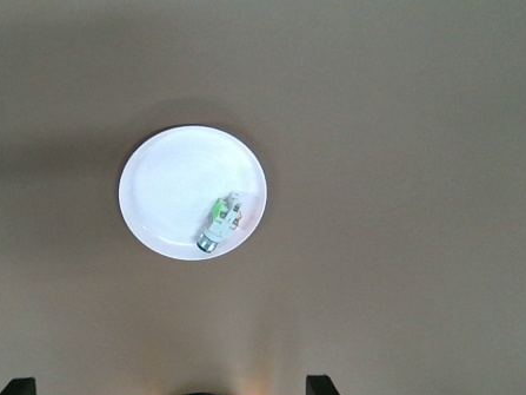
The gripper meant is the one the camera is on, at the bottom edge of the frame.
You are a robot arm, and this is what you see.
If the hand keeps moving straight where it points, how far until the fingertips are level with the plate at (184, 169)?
0.411 metres.

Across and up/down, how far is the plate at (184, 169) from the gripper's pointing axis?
0.007 metres to the left / 0.074 metres up.

